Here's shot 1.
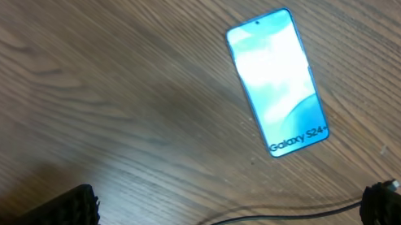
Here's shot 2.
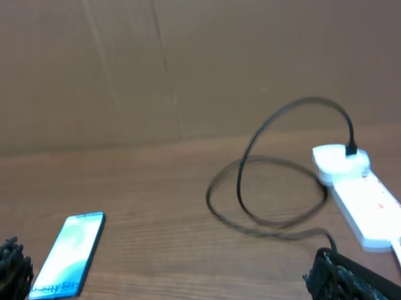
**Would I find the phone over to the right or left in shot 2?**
left

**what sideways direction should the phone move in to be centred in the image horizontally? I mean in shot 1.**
left

